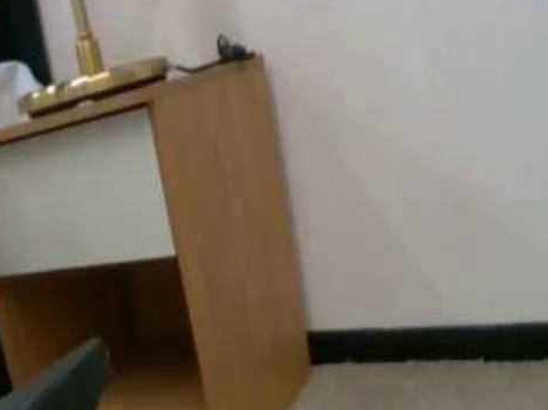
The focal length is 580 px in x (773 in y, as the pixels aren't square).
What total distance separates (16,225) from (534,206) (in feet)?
2.507

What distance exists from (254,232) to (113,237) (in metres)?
0.222

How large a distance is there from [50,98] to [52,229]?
13.7cm

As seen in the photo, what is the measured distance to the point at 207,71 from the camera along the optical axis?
0.831 meters

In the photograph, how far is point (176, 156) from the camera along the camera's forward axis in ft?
2.449

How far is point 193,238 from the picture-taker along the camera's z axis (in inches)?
30.15

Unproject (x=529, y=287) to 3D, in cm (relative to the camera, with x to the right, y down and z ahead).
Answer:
(39.9, 9.7, 87.9)

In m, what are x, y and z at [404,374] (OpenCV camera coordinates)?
(0.220, 0.215, 0.949)

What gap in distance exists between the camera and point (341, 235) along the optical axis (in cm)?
99.9

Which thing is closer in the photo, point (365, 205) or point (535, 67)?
point (535, 67)

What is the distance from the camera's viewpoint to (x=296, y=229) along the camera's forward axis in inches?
40.53

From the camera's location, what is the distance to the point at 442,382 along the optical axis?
900mm

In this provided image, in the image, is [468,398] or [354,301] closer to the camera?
[468,398]

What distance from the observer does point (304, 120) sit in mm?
987

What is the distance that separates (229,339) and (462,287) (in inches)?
15.27

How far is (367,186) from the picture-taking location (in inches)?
37.87

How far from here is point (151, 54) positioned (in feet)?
3.591

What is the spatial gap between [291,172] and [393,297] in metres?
0.241

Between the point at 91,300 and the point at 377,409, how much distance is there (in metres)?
0.556

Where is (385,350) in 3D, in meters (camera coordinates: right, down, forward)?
(0.197, 0.193, 0.997)
